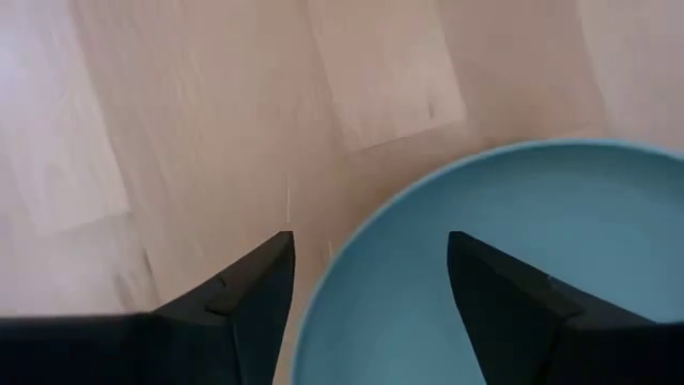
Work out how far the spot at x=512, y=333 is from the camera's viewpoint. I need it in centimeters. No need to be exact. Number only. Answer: 7
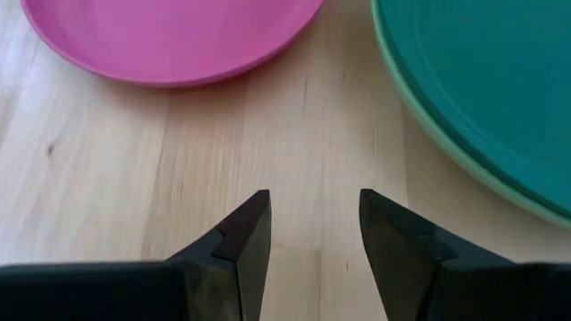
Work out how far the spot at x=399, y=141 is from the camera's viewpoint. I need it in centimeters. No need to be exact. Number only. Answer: 17
